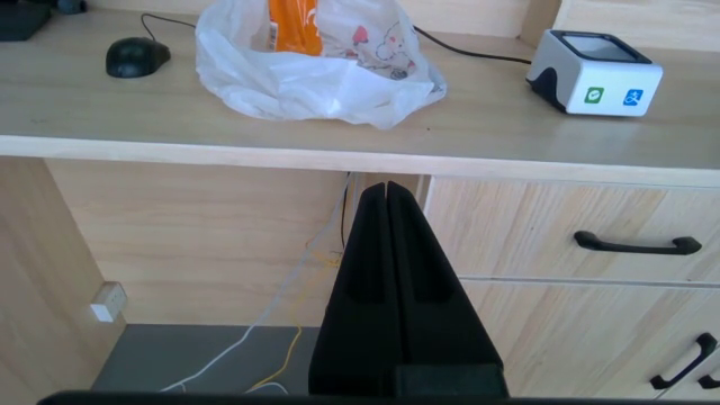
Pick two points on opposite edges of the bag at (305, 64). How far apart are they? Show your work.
Real size ≈ 24.1 cm
Endpoints: (197, 64), (431, 64)
Size in pixels = 431 - 197 = 234 px
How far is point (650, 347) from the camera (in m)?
0.504
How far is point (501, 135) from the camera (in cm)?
34.7
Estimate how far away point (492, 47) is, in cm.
61.7
